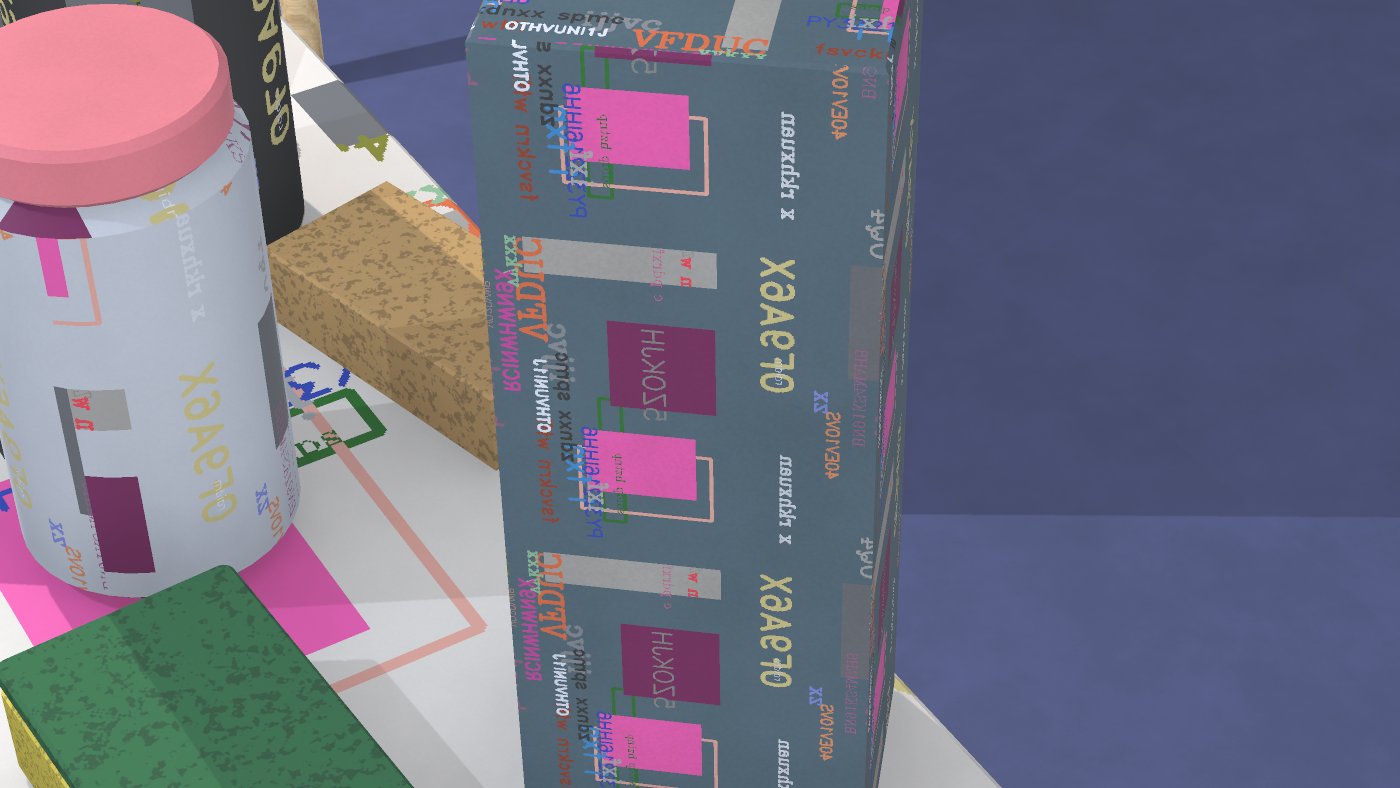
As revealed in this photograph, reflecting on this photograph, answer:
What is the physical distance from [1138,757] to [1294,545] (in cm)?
21.3

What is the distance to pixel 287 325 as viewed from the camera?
76.2cm

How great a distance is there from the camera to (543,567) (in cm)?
55.6

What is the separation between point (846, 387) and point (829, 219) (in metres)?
0.038

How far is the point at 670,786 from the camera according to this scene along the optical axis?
1.940 ft

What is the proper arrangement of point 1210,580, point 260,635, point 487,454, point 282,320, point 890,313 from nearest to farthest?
1. point 890,313
2. point 260,635
3. point 487,454
4. point 282,320
5. point 1210,580

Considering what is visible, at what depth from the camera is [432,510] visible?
2.313 feet

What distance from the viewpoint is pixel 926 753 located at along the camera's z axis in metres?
0.637

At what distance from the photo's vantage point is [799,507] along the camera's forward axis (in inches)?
21.05

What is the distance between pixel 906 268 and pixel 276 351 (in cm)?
18.1

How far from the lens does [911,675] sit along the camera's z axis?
1.627m

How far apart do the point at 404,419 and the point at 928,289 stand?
47.68 inches

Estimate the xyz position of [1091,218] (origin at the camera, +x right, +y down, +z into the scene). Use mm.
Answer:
(281, -126, 1981)

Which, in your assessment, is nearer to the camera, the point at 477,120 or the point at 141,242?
the point at 477,120

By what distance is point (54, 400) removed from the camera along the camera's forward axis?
0.636 metres

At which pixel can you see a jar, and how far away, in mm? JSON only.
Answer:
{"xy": [135, 305], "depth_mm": 619}

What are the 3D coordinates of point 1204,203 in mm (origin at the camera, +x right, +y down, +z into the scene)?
(364, -138, 1993)
